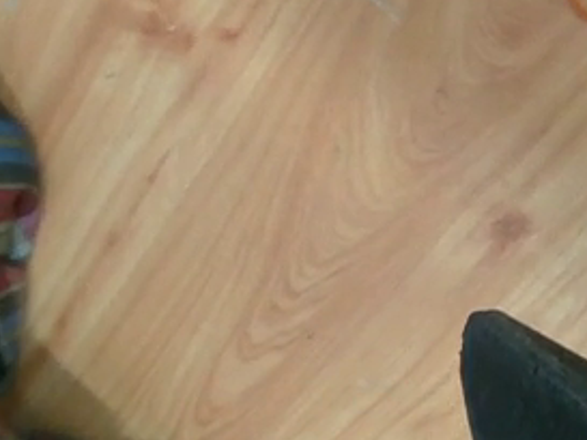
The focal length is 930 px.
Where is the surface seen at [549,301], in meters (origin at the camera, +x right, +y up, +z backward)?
(0.101, -0.033, -0.386)

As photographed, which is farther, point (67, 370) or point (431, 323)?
point (67, 370)

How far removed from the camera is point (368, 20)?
14.95 inches

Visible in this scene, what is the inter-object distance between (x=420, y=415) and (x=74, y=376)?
172mm

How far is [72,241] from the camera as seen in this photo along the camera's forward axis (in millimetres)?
444

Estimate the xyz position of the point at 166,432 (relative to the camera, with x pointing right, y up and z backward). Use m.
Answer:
(-0.063, -0.104, -0.454)

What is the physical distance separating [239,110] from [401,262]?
95mm

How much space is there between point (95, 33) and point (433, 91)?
154mm

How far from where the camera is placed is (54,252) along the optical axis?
1.470 feet

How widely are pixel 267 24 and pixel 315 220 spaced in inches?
3.39

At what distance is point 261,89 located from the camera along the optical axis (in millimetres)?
399

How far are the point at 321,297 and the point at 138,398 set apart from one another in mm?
111

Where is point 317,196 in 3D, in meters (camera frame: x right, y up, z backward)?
(0.009, 0.010, -0.404)

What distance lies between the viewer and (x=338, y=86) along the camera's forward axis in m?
0.390

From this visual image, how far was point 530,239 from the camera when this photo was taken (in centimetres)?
38.2

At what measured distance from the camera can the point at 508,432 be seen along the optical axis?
12.8 cm

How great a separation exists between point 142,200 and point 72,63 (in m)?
0.072

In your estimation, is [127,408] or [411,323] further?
[127,408]

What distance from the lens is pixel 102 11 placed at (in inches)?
16.21

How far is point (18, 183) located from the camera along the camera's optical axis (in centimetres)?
42.0
